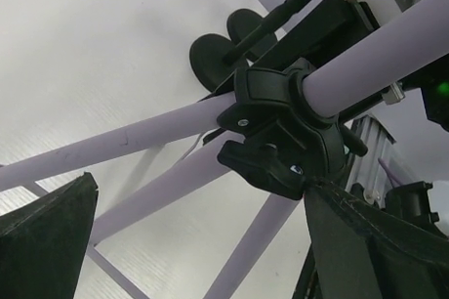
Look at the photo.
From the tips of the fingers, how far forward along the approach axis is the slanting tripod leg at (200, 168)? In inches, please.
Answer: The forward distance from the fingertips along the gripper's axis to the slanting tripod leg at (200, 168) is 1.6 in.
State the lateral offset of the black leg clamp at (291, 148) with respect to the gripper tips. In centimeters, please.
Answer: The arm's lateral step to align the jaws with the black leg clamp at (291, 148) is 3.6 cm right.
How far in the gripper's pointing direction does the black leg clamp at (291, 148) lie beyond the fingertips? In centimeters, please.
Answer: The fingertips would draw even with the black leg clamp at (291, 148) after a forward move of 1.4 cm.
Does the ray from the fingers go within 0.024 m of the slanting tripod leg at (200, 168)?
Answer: No.
